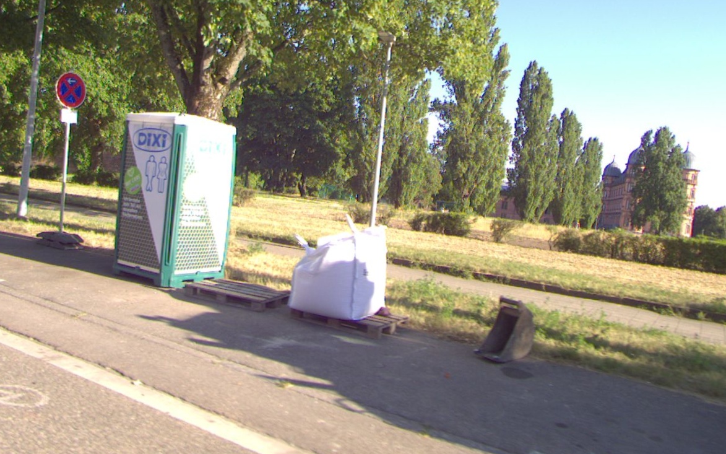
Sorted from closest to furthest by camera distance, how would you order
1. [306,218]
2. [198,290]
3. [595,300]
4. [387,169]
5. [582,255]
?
[198,290] → [595,300] → [582,255] → [306,218] → [387,169]

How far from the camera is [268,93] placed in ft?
189

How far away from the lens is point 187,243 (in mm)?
8264

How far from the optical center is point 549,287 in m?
11.4

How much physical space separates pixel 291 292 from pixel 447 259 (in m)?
6.27

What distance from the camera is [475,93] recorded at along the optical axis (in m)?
13.8

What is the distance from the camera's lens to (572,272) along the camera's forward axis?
12.7m

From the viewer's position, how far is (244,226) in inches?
633

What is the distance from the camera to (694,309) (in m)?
10.4

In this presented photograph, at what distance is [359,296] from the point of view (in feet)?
22.7

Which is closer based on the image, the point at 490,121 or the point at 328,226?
the point at 328,226

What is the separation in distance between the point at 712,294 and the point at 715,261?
15.1ft

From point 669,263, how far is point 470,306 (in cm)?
1058

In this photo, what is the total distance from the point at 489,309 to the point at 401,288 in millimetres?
1361

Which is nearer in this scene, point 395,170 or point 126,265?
point 126,265

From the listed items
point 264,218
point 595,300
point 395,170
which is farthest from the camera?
point 395,170

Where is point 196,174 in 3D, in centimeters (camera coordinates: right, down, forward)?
(-229, -69, 827)

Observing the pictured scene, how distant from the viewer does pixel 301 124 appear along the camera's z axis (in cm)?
5999

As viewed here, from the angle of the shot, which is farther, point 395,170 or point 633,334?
point 395,170

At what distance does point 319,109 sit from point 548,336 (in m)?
58.4

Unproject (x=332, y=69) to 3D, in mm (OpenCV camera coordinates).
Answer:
(-833, -4163, 16624)

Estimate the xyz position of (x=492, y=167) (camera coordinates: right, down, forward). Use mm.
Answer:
(16569, -7377, 78864)

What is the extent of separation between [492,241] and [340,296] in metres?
12.7
